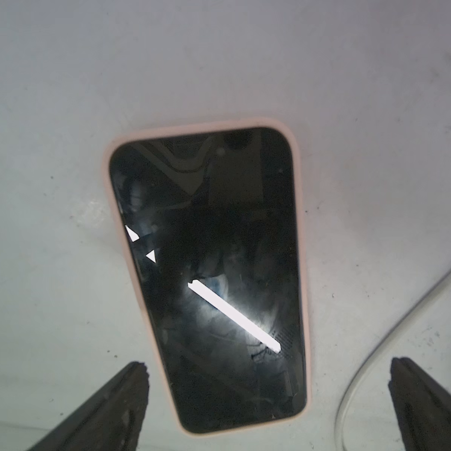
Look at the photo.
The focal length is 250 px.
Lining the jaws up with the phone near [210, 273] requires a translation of twenty-one millimetres left and seventeen millimetres up.
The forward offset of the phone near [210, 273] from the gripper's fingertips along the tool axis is thirty-three millimetres.
